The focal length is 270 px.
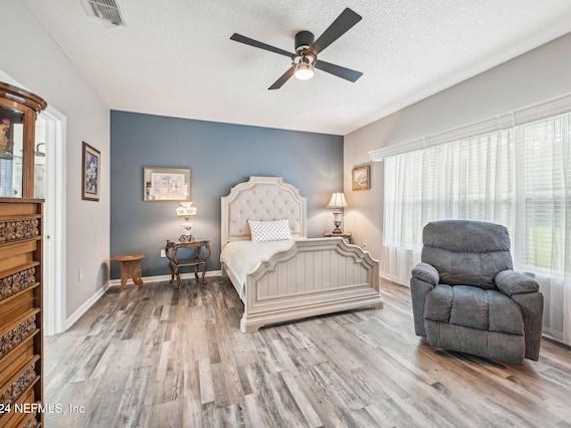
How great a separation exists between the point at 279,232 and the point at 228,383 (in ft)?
9.30

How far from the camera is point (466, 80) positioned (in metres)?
2.99

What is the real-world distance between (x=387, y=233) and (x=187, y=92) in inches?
140

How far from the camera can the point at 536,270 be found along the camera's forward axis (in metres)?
2.45

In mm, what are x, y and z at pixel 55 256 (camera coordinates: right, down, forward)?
(-2135, 398, 2573)

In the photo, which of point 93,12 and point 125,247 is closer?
point 93,12

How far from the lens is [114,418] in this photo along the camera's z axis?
4.99 ft

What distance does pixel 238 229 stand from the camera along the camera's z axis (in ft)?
15.2

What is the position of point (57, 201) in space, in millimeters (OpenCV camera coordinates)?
(-2134, -118, 2594)

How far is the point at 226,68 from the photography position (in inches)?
112

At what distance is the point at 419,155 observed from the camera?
370 cm

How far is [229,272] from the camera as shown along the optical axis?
3.81 metres

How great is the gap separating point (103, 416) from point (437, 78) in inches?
162

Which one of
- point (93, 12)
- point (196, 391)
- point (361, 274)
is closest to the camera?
point (196, 391)

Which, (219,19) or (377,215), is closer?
(219,19)

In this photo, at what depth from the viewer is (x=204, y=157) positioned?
457cm

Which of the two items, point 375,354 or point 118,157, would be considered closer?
point 375,354

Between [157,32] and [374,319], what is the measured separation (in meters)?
3.36

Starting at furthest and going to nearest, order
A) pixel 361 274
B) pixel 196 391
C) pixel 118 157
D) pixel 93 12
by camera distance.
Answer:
pixel 118 157 > pixel 361 274 > pixel 93 12 > pixel 196 391

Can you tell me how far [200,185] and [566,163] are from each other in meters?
4.51

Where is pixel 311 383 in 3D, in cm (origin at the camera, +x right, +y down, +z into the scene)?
(17, 114, 180)

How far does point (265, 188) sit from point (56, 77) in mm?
2973

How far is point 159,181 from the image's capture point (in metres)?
4.36
